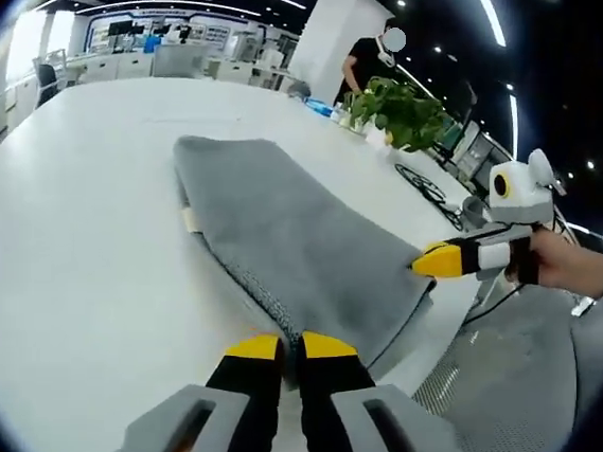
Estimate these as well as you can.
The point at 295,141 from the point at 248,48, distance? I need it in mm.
Around 3232 millimeters

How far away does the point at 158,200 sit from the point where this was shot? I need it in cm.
Around 22 centimeters

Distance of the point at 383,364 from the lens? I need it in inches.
Around 7 inches

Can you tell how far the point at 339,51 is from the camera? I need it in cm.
Around 245 centimeters

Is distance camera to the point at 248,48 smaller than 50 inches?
No

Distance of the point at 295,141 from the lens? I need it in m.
Around 0.50 meters

